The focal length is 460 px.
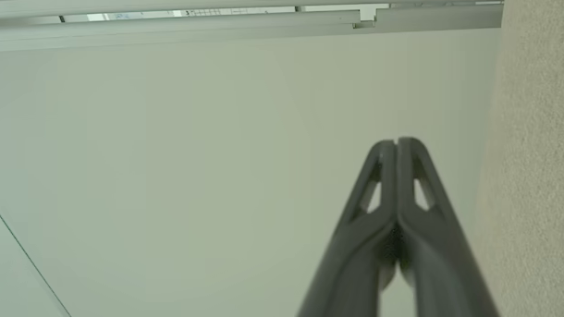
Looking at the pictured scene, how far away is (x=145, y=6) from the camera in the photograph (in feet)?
2.303

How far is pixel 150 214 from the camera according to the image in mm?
942

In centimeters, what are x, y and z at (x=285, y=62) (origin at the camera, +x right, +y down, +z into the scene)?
(0.5, -15.3, 72.8)

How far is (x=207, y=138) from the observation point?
82.8 cm

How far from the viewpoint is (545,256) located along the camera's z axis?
0.973ft

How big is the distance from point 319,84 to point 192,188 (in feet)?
1.038

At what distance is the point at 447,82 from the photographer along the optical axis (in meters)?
0.718

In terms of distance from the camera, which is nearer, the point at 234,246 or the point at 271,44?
the point at 271,44

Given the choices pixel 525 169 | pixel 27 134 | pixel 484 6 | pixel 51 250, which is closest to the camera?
pixel 525 169

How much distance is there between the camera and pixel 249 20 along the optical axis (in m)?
0.690

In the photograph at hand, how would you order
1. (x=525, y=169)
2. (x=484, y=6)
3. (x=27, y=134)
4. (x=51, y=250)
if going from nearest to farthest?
(x=525, y=169)
(x=484, y=6)
(x=27, y=134)
(x=51, y=250)

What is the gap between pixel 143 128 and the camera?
831 mm

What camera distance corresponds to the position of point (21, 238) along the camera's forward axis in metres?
1.020

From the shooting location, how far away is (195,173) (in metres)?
0.876

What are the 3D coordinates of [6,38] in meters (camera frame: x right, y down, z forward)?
(-0.410, -0.184, 0.763)

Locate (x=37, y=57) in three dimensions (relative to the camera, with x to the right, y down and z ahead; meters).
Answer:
(-0.373, -0.159, 0.780)

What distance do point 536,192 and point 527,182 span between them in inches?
0.81

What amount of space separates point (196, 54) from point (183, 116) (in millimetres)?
118

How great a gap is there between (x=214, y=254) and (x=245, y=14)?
20.23 inches

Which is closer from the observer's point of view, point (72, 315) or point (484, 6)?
point (484, 6)

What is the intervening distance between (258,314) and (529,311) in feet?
2.732

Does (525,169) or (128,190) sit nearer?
(525,169)

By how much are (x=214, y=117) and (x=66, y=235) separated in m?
0.415
